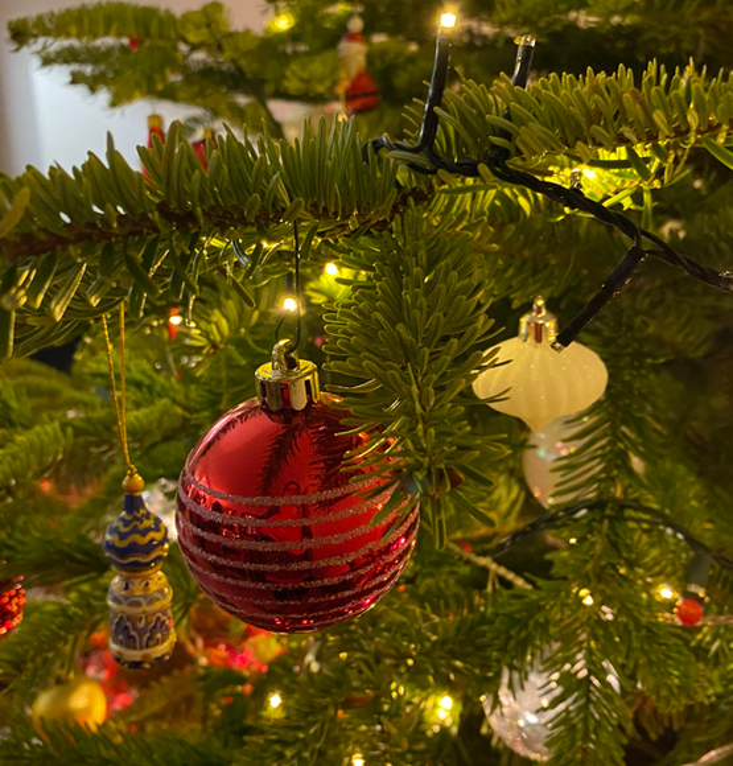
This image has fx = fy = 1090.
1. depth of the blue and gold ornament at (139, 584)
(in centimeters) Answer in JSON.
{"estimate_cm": 39.3}
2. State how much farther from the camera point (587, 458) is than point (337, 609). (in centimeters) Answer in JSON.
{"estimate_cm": 10.6}
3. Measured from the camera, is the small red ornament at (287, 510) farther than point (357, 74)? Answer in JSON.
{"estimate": false}
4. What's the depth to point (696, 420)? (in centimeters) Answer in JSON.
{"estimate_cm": 44.0}
